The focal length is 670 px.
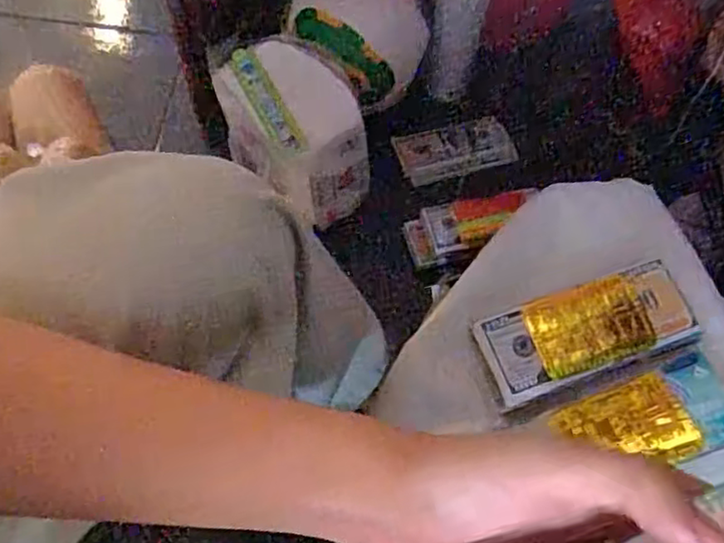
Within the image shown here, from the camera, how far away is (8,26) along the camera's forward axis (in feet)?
3.551

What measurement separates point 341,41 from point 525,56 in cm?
26.5

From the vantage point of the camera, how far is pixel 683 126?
0.813m

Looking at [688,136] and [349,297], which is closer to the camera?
[349,297]

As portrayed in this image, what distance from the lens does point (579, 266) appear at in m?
0.504

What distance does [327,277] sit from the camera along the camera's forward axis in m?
0.607

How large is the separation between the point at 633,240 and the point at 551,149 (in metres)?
0.446

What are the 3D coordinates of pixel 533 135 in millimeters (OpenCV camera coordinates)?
(237, -188, 920)

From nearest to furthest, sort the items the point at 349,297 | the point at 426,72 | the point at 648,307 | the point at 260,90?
the point at 648,307, the point at 349,297, the point at 260,90, the point at 426,72

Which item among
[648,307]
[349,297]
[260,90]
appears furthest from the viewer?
[260,90]

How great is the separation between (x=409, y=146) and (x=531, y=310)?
47.5 centimetres

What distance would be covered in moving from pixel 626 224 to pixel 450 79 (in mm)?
453

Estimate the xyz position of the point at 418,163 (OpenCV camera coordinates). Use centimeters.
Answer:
(7.8, -15.0, 92.1)

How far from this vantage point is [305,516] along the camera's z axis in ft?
0.797

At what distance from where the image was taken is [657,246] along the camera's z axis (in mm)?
498

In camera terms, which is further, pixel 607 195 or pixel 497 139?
pixel 497 139

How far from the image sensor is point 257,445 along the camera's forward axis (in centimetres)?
24.0

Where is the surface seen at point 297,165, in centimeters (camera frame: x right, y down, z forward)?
(-6.9, -11.4, 71.7)

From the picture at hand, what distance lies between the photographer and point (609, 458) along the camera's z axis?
203mm

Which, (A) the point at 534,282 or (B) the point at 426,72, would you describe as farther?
(B) the point at 426,72

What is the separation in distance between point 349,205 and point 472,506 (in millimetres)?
645

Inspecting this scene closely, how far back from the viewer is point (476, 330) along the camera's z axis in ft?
1.597

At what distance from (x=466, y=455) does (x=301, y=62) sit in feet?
2.071
